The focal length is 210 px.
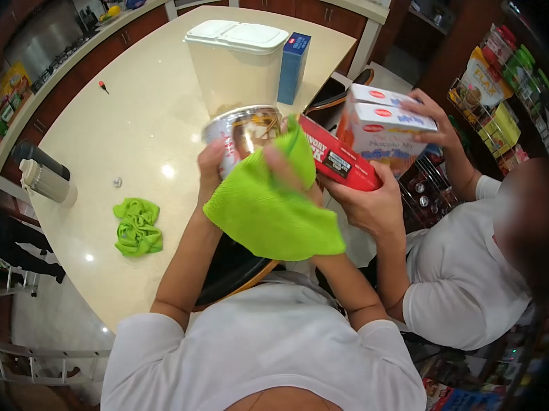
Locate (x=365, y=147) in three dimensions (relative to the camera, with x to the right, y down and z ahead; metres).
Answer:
(0.161, -0.101, 0.336)

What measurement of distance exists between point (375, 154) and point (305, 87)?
38.5 cm

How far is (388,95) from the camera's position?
0.941ft

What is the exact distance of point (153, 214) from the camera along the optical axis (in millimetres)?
441

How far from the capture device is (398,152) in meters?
0.345

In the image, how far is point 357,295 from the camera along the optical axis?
0.311 metres

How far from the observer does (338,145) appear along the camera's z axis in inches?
10.00

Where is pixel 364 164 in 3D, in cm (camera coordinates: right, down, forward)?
(12.6, -5.6, 27.1)

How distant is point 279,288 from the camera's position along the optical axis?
368 millimetres

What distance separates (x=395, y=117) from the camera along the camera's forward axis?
0.276m

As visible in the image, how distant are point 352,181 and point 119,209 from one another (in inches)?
20.04

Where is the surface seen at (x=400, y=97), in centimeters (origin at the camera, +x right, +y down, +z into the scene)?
(22.6, -18.9, 28.6)

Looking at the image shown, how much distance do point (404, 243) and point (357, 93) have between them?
0.254 metres

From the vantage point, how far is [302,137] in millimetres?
204

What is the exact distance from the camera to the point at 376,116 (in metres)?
0.280
